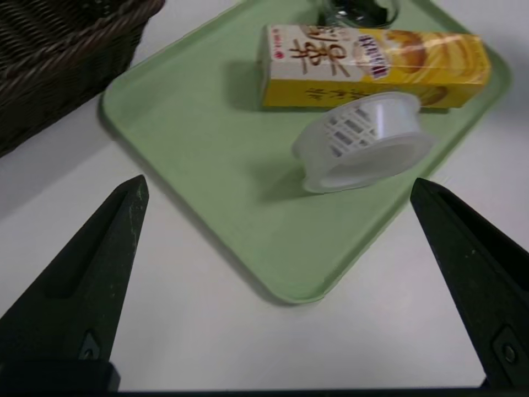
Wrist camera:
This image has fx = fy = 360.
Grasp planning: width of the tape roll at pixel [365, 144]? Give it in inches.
Just about 3.4in.
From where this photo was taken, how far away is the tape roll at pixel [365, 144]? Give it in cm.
About 24.2cm from the camera.
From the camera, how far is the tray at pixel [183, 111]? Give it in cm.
Depth: 33.5cm.
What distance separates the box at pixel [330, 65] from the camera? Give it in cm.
Roughly 30.4cm from the viewpoint.
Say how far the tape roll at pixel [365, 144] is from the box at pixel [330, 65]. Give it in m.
They're about 0.100m apart.
